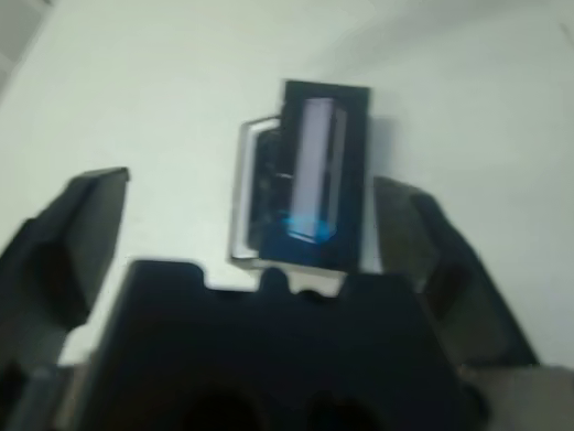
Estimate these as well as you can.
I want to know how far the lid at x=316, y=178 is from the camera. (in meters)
0.178 m
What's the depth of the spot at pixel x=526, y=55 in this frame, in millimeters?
198 mm
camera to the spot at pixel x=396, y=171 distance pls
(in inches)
7.9 in
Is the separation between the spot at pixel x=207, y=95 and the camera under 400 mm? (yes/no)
Yes
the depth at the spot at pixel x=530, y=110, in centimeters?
18.6 cm
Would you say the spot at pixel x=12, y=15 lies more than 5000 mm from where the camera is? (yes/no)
No
